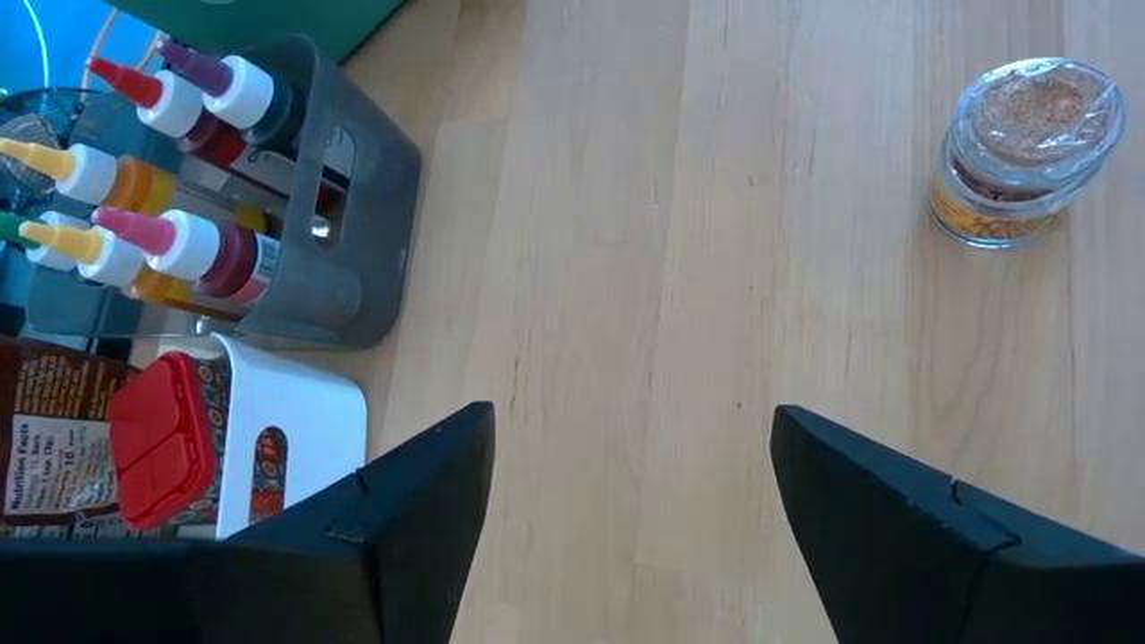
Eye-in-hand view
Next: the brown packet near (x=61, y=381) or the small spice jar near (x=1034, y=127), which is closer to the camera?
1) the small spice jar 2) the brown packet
1)
